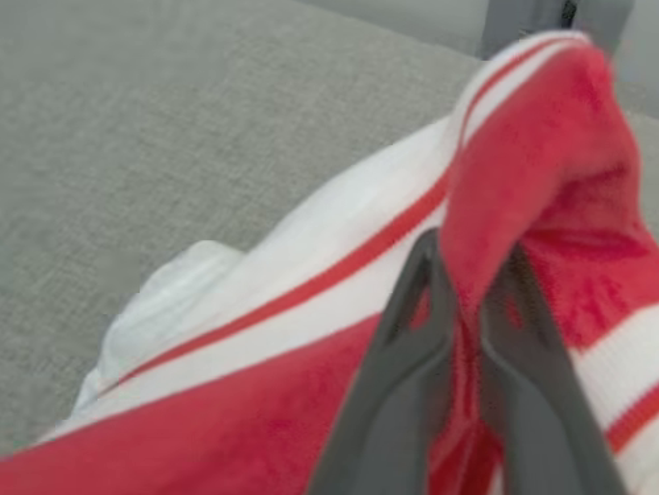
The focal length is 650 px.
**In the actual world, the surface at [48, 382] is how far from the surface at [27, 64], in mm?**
123 millimeters

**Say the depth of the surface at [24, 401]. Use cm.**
17.7 centimeters

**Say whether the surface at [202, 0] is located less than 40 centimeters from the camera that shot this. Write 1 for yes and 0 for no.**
1

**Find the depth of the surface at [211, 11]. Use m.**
0.268 meters

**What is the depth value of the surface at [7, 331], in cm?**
18.7 centimeters

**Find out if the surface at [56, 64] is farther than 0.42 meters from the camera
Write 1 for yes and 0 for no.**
0

